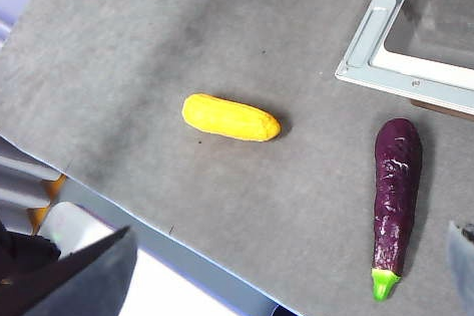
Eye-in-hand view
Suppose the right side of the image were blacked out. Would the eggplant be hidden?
yes

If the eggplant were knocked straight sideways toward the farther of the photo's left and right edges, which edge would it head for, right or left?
left

